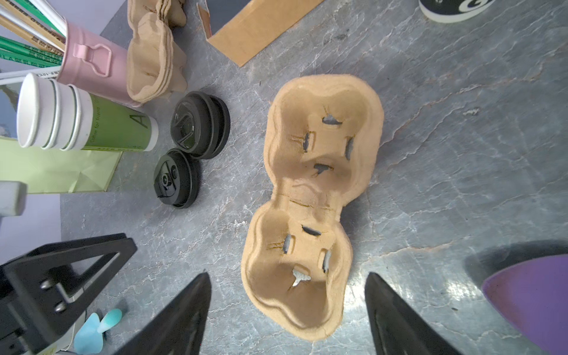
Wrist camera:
How far from the camera would you say the cardboard cup carrier at (310, 199) is?
[a] 18 centimetres
[b] 25 centimetres
a
I want to know how far the point at (496, 327) is from the camera.
[a] 86 centimetres
[b] 48 centimetres
[c] 27 centimetres
[d] 15 centimetres
d
How far from the camera would you say the point at (244, 326) is?
[a] 56 centimetres
[b] 122 centimetres
[c] 26 centimetres
[d] 12 centimetres
c
whats closer to the camera the point at (169, 189) or the point at (433, 246)
[a] the point at (433, 246)
[b] the point at (169, 189)
a
Tell me the distance between the camera and the point at (397, 213).
[a] 28 centimetres
[b] 18 centimetres
b
